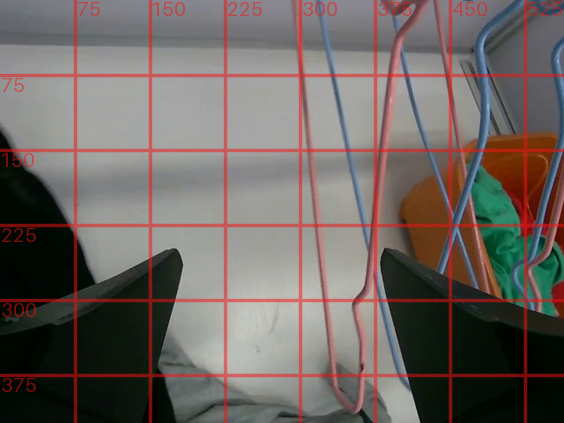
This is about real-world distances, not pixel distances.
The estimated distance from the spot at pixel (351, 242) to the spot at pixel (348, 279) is 6 cm.
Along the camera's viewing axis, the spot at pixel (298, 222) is 56 cm out.
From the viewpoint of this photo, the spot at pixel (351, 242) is 57 cm away.
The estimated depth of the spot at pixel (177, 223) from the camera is 50 cm.
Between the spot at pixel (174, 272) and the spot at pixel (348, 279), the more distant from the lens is the spot at pixel (348, 279).
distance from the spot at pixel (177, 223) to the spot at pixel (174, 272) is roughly 38 cm
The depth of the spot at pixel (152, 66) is 56 cm.
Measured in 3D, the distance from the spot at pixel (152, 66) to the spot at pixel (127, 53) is 4 cm.
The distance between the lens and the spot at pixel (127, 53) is 55 cm.
